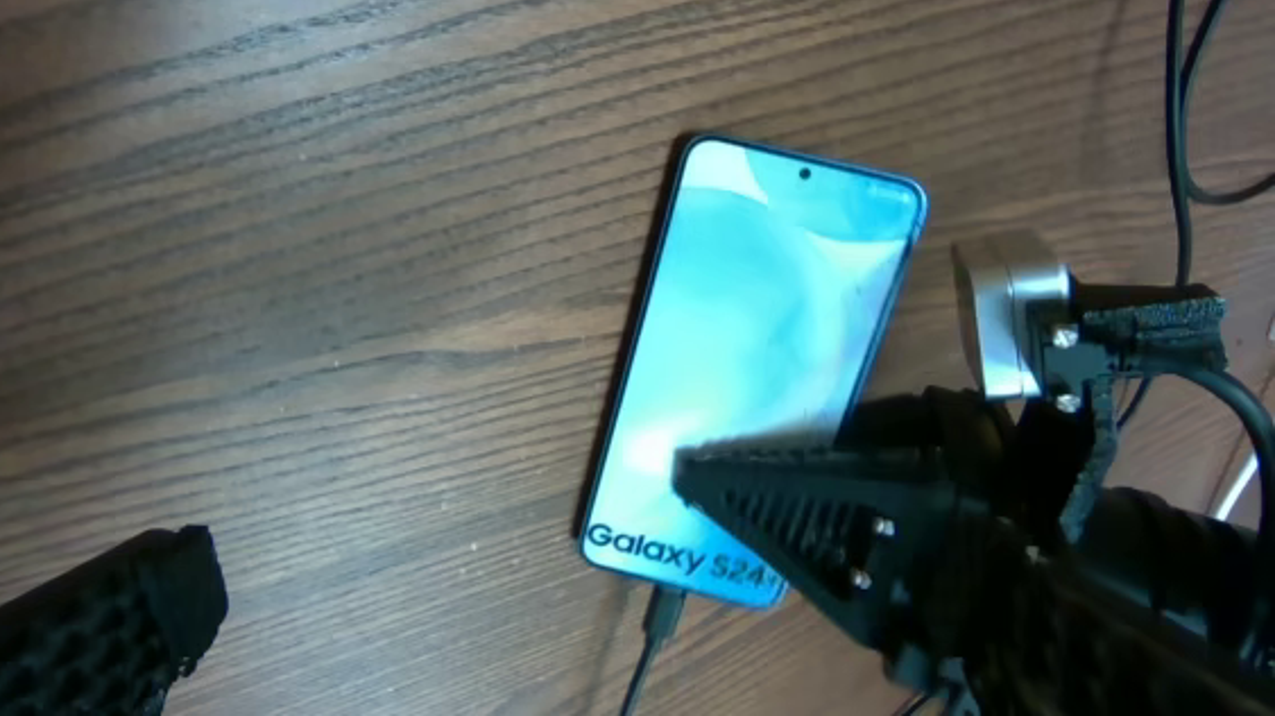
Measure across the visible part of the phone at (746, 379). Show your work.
True span ≈ 16.2 cm
Edge pixels: (687, 591), (809, 157)
Span in the image = sqrt((809 - 687)^2 + (591 - 157)^2) = 451 px
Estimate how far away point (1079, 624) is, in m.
0.075
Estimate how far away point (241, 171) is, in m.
0.179
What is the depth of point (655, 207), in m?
0.235
